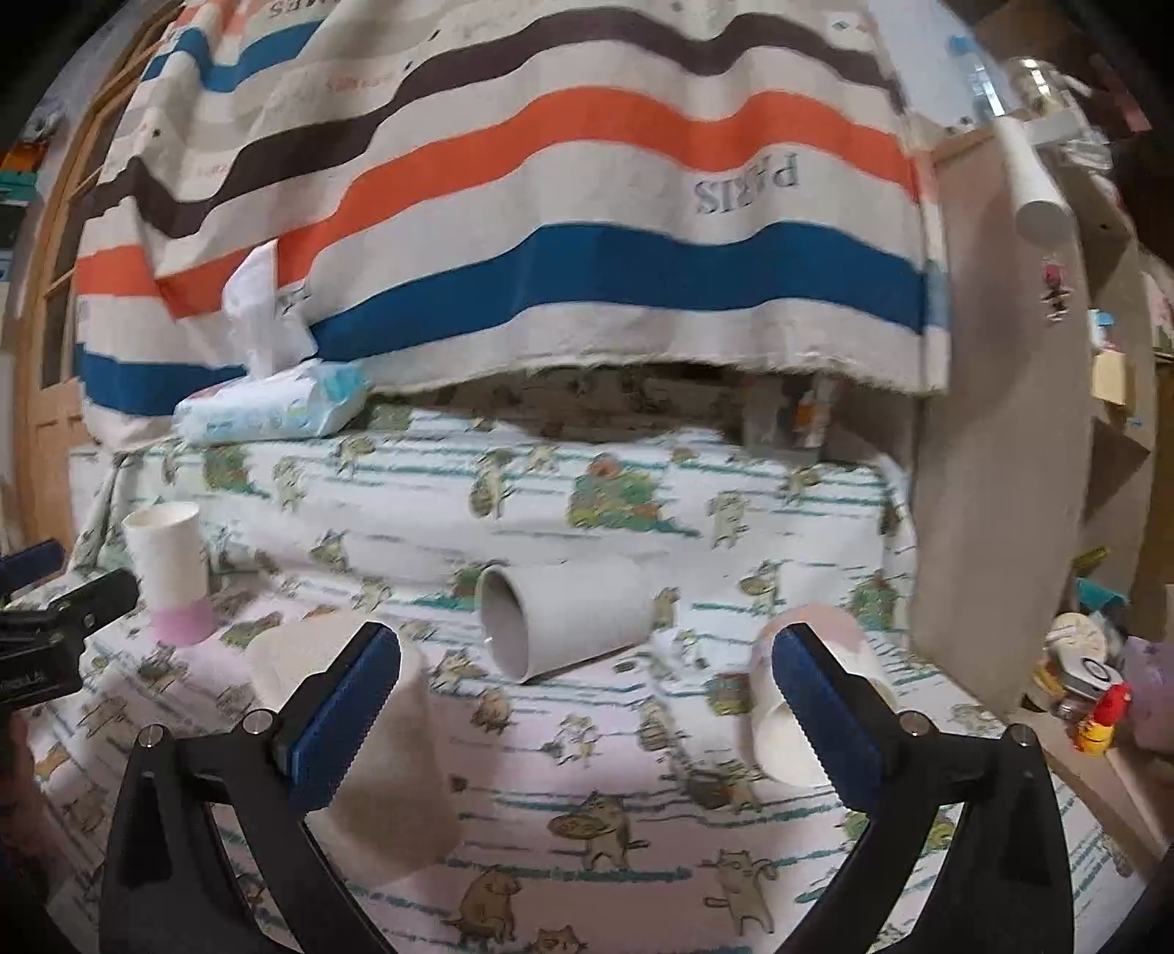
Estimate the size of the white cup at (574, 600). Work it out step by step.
Actual span ≈ 12.7 cm
Edge pixels: (484, 631), (644, 578)
Span in pixels = √((644 − 484)² + (631 − 578)²) = 169 px
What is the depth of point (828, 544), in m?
0.377
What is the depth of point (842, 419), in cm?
46.6
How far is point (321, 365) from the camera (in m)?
0.383
